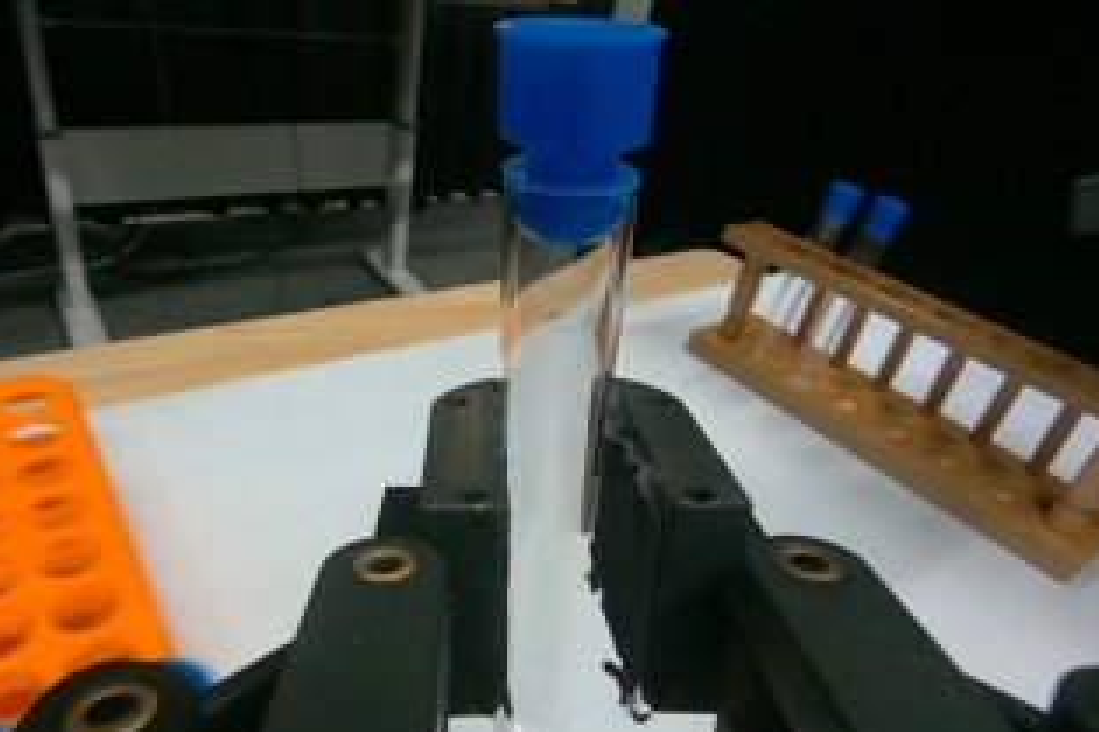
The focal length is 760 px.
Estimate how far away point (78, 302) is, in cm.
159.5
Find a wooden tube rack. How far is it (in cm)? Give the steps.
Pixel: (1048, 516)
Edge pixels: (897, 479), (971, 312)
Apparent span = √((971 − 897)² + (479 − 312)²) = 183 px
True span ≈ 9.2 cm
Depth = focal length × true span ÷ apparent span = 760 × 9.2 ÷ 183 = 38.2 cm
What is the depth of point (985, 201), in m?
1.01
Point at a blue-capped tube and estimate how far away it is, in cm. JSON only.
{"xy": [579, 61], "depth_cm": 6.1}
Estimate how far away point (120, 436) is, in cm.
35.4
